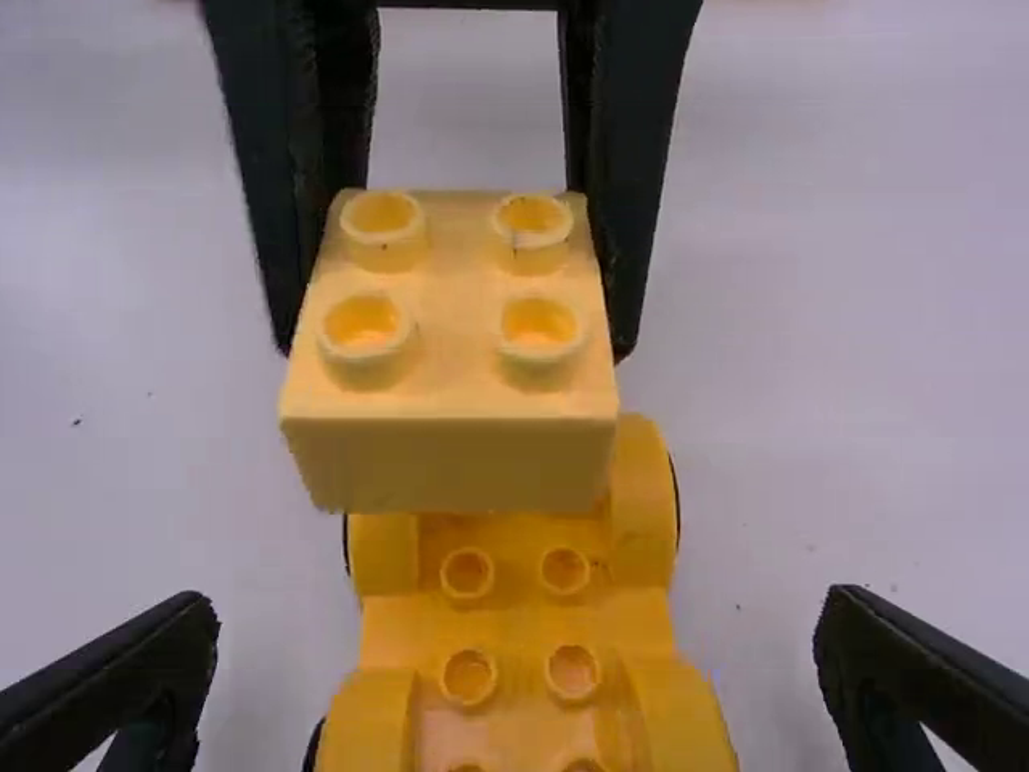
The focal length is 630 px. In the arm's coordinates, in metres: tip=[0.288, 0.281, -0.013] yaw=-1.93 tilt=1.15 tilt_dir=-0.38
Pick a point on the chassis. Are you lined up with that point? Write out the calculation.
Chassis: pixel (518, 620)
Going straight down, the gripper lands at: (521, 624)
Error right in the picture ≈ 0.000 m
Error up in the picture ≈ 0.003 m
Picture right, in the arm's axes = (cos(yaw), sin(yaw)) = (cos(-1.93), sin(-1.93)) = (-0.352, -0.936)
Picture up, in the arm's axes = (-sin(yaw), cos(yaw)) = (0.936, -0.352)
Move = error right × picture right + error up × picture up = 0.000 × (-0.352, -0.936) + 0.003 × (0.936, -0.352) = (0.003, -0.001) m
Target = tip + move = (0.288, 0.281) + (0.003, -0.001) = (0.291, 0.280) m
Length of the move = √(0.003² + (-0.001)²) = 0.003 m
Lined up (within 0.02 m)? 0.003 < 0.02, so yes
